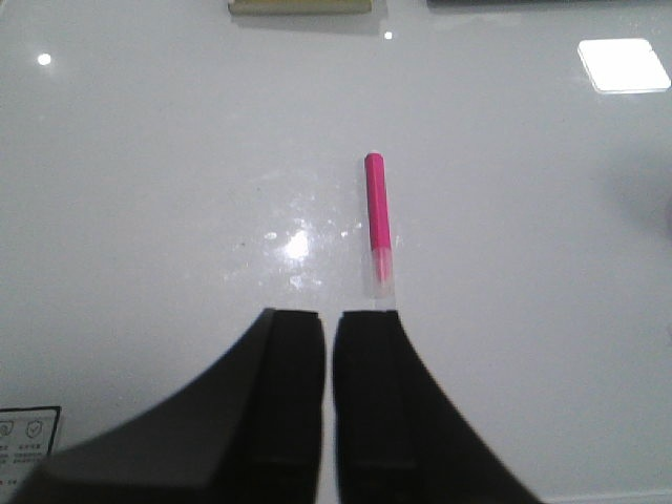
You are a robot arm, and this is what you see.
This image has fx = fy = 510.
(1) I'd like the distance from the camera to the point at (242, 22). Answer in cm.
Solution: 55.3 centimetres
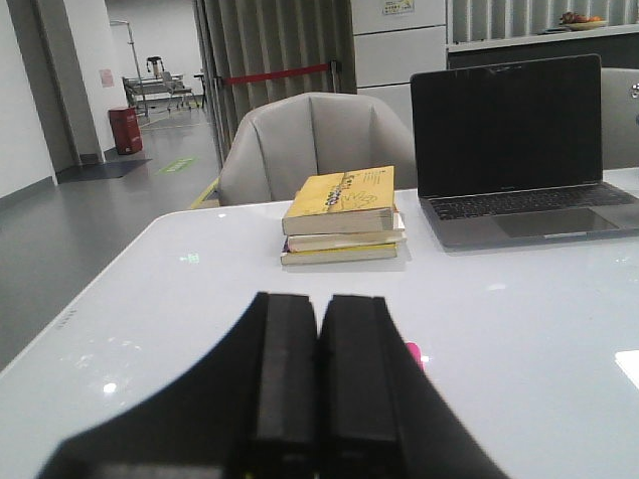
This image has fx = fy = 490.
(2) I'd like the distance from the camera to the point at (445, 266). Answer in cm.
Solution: 60.7 centimetres
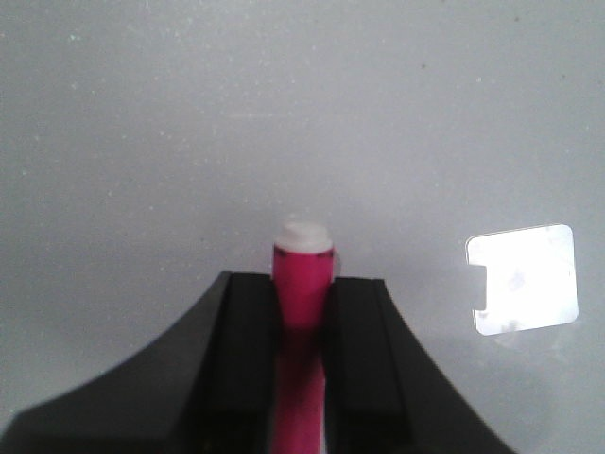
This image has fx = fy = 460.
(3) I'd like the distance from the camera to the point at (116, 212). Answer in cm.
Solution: 13.1 centimetres
